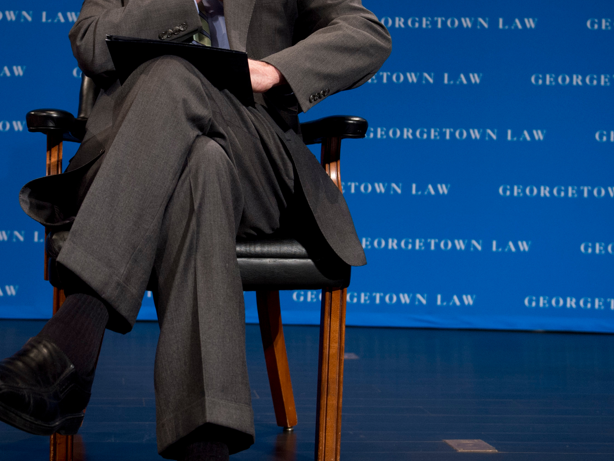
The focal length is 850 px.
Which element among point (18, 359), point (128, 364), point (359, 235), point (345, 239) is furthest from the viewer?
point (359, 235)

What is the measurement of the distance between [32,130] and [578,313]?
272 centimetres

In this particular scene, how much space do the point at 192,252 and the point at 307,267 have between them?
0.35 meters

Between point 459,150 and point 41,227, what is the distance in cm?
175

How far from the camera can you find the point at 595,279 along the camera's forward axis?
368 cm

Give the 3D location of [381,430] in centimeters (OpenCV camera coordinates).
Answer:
(15, 43, 192)

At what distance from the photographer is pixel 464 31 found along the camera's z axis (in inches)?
142

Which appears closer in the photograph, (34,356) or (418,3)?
(34,356)

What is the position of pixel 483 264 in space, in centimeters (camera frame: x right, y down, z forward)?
(71, 13, 363)

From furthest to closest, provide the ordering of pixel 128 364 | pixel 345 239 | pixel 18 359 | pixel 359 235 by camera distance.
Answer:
pixel 359 235
pixel 128 364
pixel 345 239
pixel 18 359

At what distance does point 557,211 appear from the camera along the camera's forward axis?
367cm

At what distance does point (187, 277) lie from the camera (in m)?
1.17

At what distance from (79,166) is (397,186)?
237 cm

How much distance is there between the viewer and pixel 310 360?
2.72 metres

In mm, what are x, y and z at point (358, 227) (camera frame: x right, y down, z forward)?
(202, -16, 3525)

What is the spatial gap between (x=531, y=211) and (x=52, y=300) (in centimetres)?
198

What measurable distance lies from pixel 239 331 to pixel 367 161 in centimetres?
247

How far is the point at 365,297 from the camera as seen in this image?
3.60 m

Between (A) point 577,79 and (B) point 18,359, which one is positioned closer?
(B) point 18,359

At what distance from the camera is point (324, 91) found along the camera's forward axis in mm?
1459

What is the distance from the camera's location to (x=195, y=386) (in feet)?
3.72

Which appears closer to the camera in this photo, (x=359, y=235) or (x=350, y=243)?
(x=350, y=243)

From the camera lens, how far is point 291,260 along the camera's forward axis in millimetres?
1483
